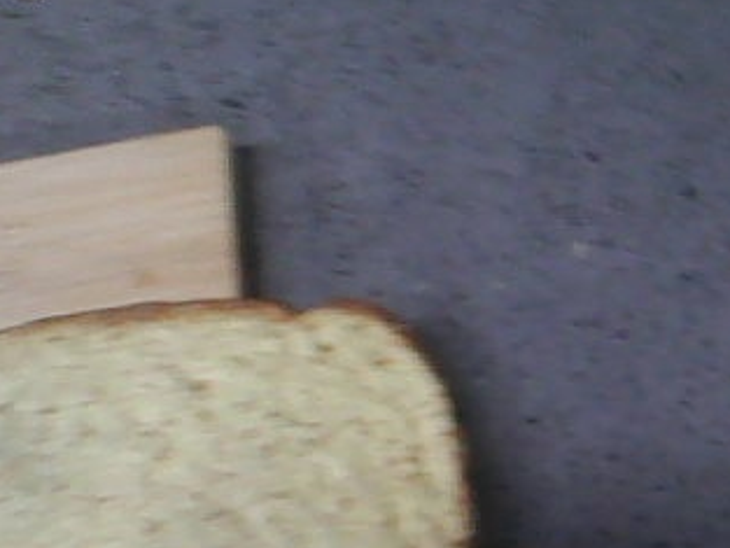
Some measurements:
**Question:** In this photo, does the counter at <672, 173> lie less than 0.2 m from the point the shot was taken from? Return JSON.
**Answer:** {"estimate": false}

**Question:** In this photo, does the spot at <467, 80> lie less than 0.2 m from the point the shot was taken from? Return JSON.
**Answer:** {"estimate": false}

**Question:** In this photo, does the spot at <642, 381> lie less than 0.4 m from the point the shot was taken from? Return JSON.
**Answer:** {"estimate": true}

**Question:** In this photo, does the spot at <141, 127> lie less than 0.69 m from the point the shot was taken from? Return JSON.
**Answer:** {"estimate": true}

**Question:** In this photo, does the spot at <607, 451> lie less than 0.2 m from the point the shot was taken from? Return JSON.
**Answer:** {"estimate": false}

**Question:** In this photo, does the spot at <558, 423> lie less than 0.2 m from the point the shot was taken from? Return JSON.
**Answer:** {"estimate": false}

